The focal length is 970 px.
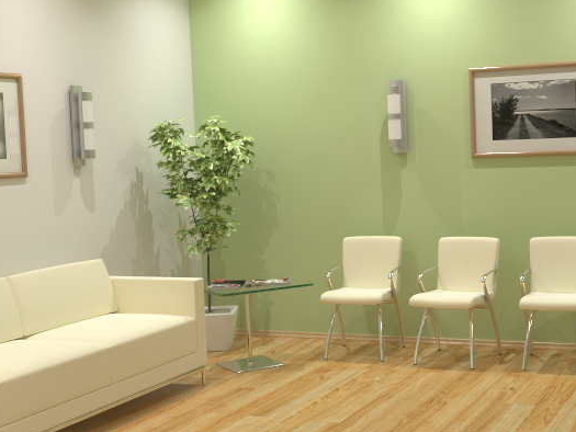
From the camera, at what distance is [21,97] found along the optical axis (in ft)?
22.1

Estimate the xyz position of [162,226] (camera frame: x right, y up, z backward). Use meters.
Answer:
(-1.03, -0.09, -8.21)

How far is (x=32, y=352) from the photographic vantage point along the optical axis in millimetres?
5636

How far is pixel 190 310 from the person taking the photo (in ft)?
22.1

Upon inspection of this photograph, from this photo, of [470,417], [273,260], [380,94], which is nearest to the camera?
[470,417]

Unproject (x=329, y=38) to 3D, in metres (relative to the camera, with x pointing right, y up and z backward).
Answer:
(0.34, 1.45, -7.96)

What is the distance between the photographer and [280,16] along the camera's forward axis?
8151 mm

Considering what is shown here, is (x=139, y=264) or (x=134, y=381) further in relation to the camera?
(x=139, y=264)

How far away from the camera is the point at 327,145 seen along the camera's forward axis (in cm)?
804

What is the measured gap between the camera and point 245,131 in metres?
8.40

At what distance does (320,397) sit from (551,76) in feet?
9.68

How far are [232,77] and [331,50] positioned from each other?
3.17 ft

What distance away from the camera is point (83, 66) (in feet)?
24.1

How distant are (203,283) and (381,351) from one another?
1450 millimetres

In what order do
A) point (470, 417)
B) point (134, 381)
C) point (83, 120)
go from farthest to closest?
point (83, 120) → point (134, 381) → point (470, 417)

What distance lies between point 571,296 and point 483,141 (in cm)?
144

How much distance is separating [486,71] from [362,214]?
154 centimetres

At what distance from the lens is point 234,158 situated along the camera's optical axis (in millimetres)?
7897

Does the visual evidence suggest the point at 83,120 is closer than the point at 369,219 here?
Yes

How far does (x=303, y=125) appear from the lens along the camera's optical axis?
26.7 feet

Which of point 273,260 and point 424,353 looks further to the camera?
point 273,260

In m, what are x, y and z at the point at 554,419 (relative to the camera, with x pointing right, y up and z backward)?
(1.53, -1.17, -5.49)

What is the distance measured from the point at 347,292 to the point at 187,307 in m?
1.31
